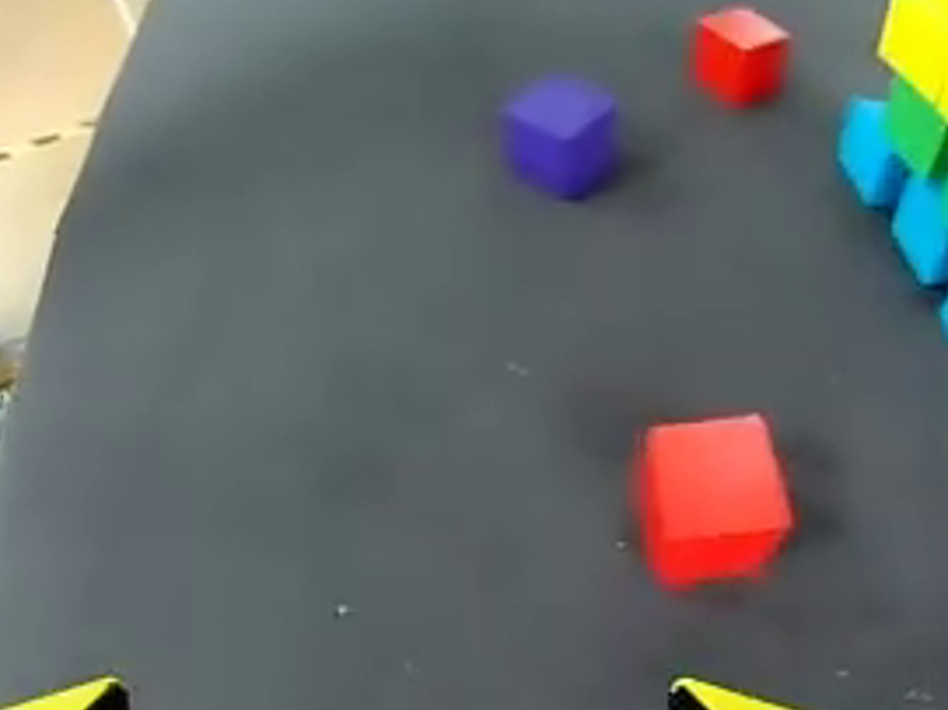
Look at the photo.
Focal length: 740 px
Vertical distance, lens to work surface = 18.0 cm
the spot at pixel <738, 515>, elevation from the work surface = 3.0 cm
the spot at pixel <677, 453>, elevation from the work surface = 3.0 cm
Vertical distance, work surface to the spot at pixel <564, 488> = 0.0 cm
